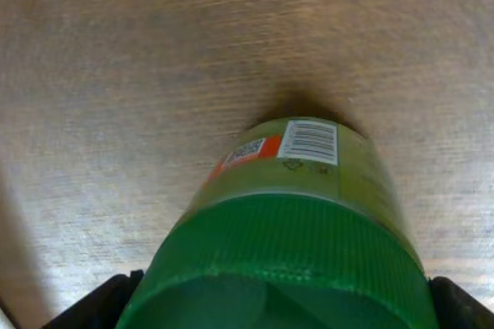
Sideways move to line up with the green lid at x=294, y=321, please. Use meters. Digits only. Use signs: + is left.
-0.004

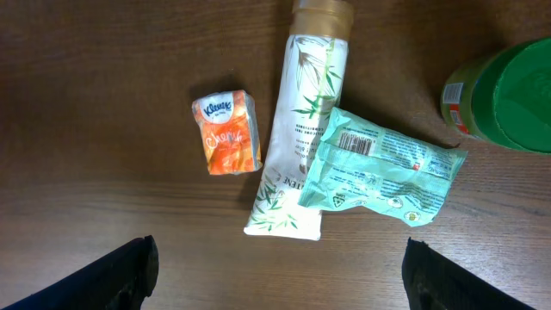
Sideways move to line up with the green packet at x=380, y=170, please. Use meters. Digits only. Count left as positive.
-0.080

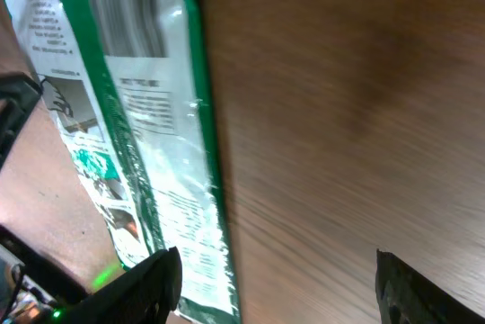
Sideways move to line up with the green packet at x=114, y=50, please. Use meters. Digits only. Count left as positive.
0.083

